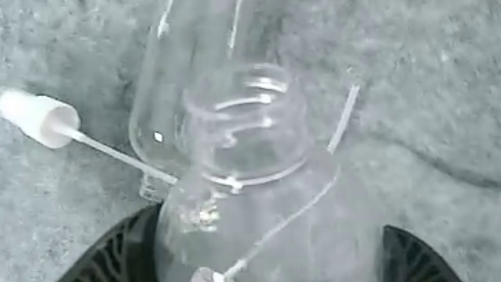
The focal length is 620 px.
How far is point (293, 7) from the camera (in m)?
0.288
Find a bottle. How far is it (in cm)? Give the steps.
Position in the image: (270, 237)
Edge pixels: (158, 263), (379, 263)
Size in pixels = 379 - 158 = 221 px
True size ~ 4.5 cm
Distance = focal length * true size / size in pixels = 620 * 4.5 / 221 = 12.6 cm
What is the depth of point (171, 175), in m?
0.304
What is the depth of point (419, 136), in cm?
26.8
